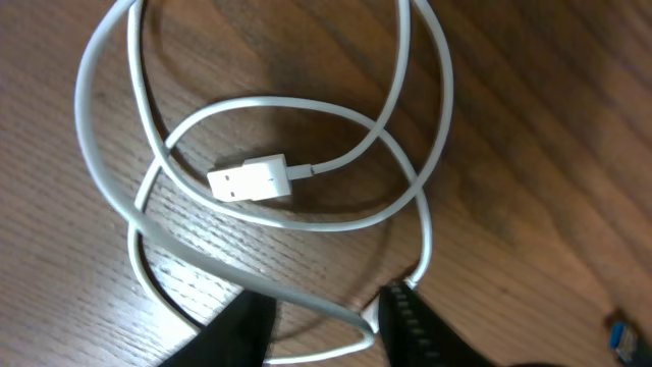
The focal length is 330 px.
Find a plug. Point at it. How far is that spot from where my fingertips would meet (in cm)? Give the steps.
Where the fingertips would meet: pixel (325, 301), depth ≈ 9.5 cm
Plug: pixel (257, 181), depth ≈ 11.2 cm
Ahead = object depth − fingertip depth = 11.2 − 9.5 = 1.7 cm
Right of the fingertips ≈ -2.3 cm
Down from the fingertips ≈ -3.4 cm
Distance = √(ahead² + right² + down²) = √(1.7² + (-2.3)² + (-3.4)²) = 4.4 cm
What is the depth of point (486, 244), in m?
0.132
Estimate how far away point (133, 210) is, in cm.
11.5
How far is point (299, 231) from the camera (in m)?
0.123
